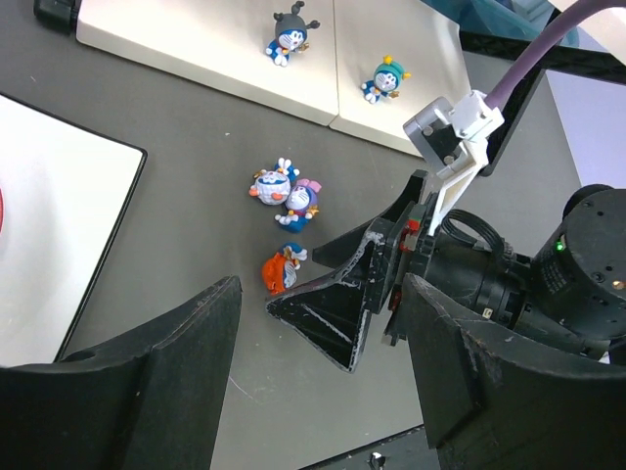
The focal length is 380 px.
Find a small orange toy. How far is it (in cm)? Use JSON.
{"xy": [279, 269], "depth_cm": 30.4}
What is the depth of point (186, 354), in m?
0.092
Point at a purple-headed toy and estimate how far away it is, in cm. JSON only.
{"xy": [300, 203], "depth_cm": 33.7}
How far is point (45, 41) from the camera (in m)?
0.282
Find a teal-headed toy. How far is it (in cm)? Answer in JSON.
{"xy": [389, 73], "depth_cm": 38.8}
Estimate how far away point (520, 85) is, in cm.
49.1
